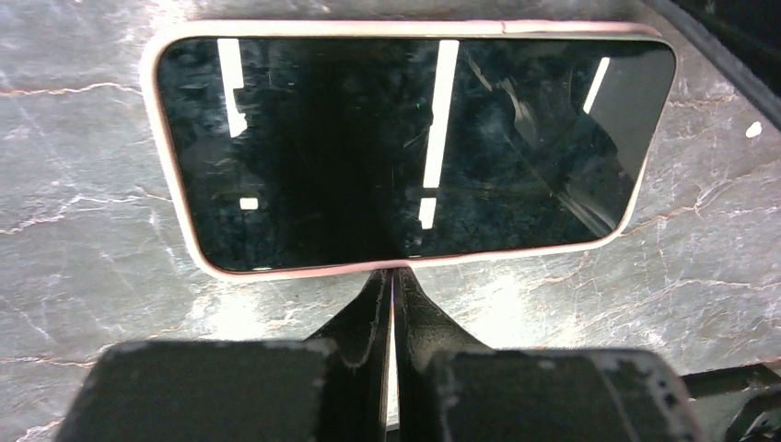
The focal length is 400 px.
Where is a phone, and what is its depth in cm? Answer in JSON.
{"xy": [378, 145], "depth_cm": 11.5}
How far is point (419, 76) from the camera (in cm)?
10.8
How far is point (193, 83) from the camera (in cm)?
9.9
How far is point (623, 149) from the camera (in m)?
0.133
